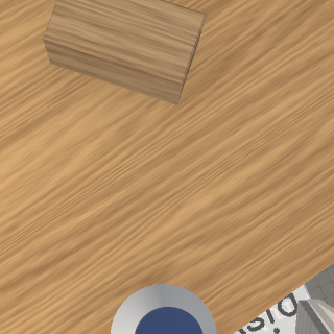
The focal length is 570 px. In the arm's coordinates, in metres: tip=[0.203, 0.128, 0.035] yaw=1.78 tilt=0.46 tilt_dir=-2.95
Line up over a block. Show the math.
Block: pixel (125, 42)
Going straight down, the gripper lands at: (127, 313)
Offset right in the picture: about 0.003 m
Offset up in the picture: about 0.161 m
Picture right, in the arm's axes = (cos(yaw), sin(yaw)) = (cos(1.78), sin(1.78)) = (-0.208, 0.978)
Picture up, in the arm's axes = (-sin(yaw), cos(yaw)) = (-0.978, -0.208)
Move = offset right * picture right + offset up * picture up = 0.003 * (-0.208, 0.978) + 0.161 * (-0.978, -0.208) = (-0.158, -0.031) m
New position = tip + move = (0.203, 0.128) + (-0.158, -0.031) = (0.045, 0.097) m
Length of the move = sqrt((-0.158)^2 + (-0.031)^2) = 0.161 m
Lined up before moving (within 0.02 m)? 0.161 >= 0.02, so no
